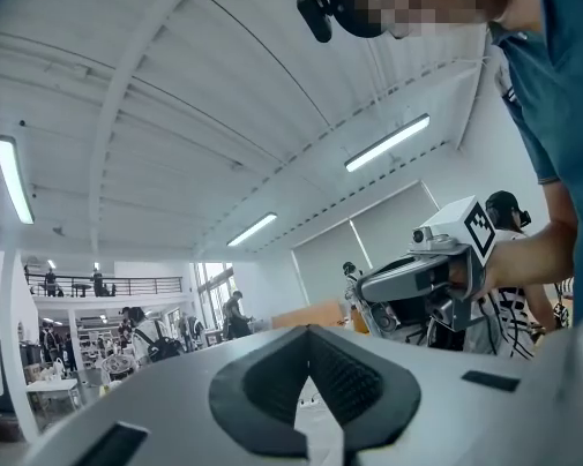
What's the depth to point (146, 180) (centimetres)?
160.0 centimetres
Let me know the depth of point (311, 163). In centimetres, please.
228.2 centimetres
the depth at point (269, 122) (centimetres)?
154.5 centimetres
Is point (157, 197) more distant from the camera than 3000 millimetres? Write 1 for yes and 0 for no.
0
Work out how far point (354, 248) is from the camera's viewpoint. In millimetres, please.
3625 millimetres
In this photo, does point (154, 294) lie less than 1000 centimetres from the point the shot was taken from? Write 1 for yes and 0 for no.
1
